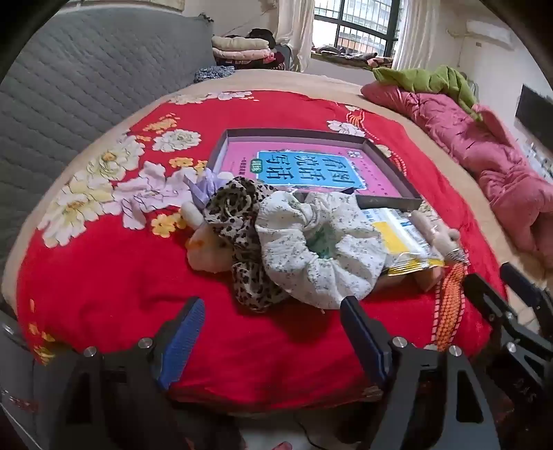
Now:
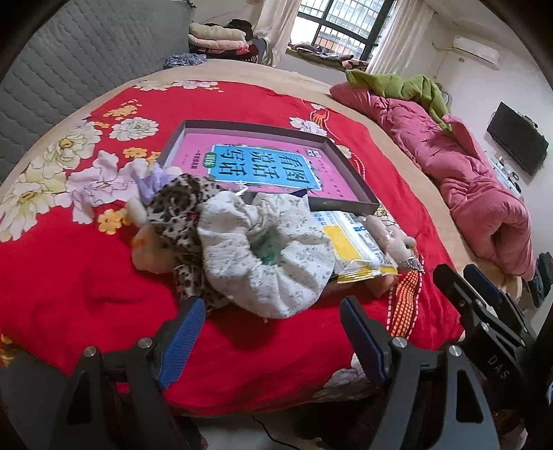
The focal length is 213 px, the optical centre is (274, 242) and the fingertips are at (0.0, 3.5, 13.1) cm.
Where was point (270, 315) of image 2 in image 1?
[328, 306]
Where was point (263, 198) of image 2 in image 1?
[315, 196]
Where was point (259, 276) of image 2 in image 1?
[317, 268]
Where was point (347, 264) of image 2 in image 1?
[397, 257]
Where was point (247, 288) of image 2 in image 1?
[306, 280]
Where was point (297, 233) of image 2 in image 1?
[350, 227]
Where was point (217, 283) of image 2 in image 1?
[276, 277]
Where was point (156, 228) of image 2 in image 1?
[214, 228]
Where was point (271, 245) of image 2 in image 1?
[325, 240]
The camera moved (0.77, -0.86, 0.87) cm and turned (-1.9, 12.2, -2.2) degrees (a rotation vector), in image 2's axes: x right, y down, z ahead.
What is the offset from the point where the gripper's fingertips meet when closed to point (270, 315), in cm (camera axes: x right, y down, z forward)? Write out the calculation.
Match in image 1: (328, 306)
Lens distortion: small
With the camera's turn undone = (328, 306) rotated by (1.9, -12.2, 2.2) degrees = (279, 298)
Parallax in y = 298 - 315 = -17 px
Pixels from centre = 298 - 242 = 56 px
Depth = (focal length * move down - pixels from centre * move ahead) / parallax = (213 * (-0.86) - 56 * 0.87) / (-17) = (-183.18 - 48.72) / (-17) = -231.9 / (-17) = 13.6 cm
Right of the camera = (x - centre x) * depth / focal length = (270 - 274) * 13.6 / 213 = -0.3 cm
Down from the camera = (y - centre y) * depth / focal length = (315 - 242) * 13.6 / 213 = 4.7 cm
Offset = (right, down, depth) - fingertips = (-0.3, 4.7, 13.6) - (0.0, 3.5, 13.1) = (-0.3, 1.2, 0.5) cm
Would closing now pinch that exact spot? maybe
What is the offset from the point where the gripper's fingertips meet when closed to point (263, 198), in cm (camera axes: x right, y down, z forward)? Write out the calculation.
Match in image 1: (315, 196)
Lens distortion: small
With the camera's turn undone = (315, 196) rotated by (1.9, -12.2, 2.2) degrees = (271, 190)
Parallax in x = 271 - 263 = 8 px, too small to triangulate
Depth by eye ≈ 16.9 cm
Right of the camera = (x - centre x) * depth / focal length = (263 - 274) * 16.9 / 213 = -0.9 cm
Down from the camera = (y - centre y) * depth / focal length = (198 - 242) * 16.9 / 213 = -3.5 cm
Offset = (right, down, depth) - fingertips = (-0.9, -3.5, 16.9) - (0.0, 3.5, 13.1) = (-0.9, -7.0, 3.8) cm
Would closing now pinch that exact spot? no
